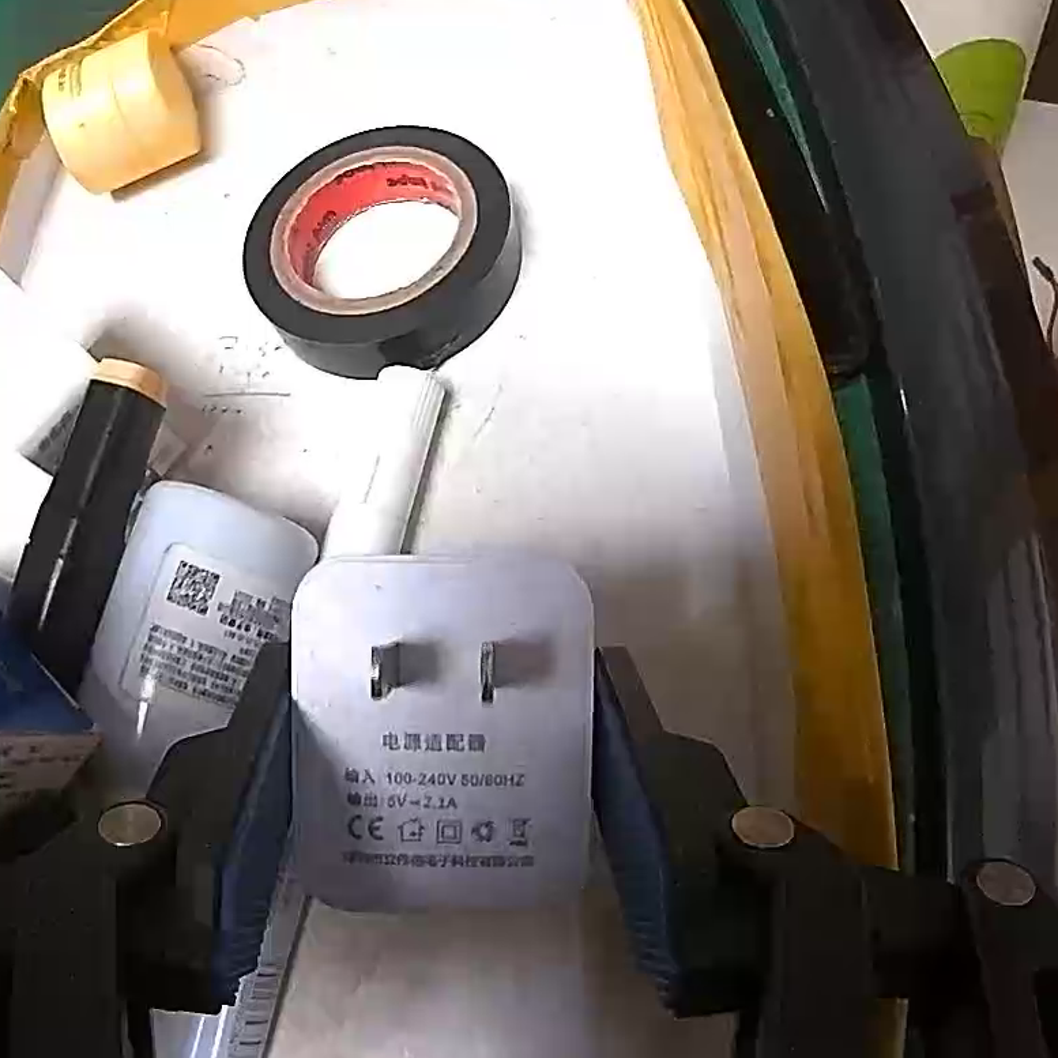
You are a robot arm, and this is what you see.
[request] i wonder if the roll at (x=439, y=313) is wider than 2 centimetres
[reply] Yes.
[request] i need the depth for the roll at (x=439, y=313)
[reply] That's 16.6 centimetres.
